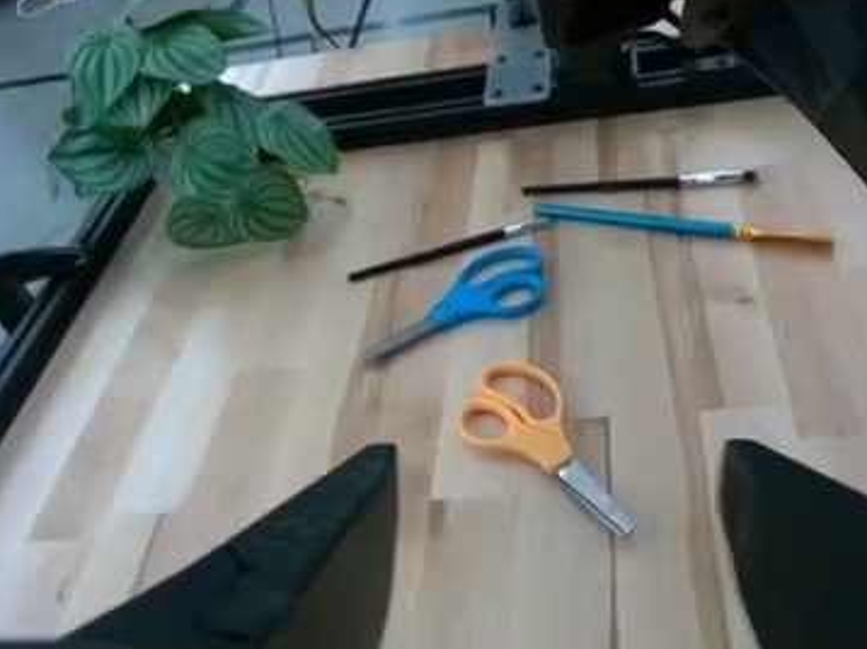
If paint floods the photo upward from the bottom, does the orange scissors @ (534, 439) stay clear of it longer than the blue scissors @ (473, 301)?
no
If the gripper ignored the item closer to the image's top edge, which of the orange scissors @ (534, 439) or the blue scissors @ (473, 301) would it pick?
the orange scissors
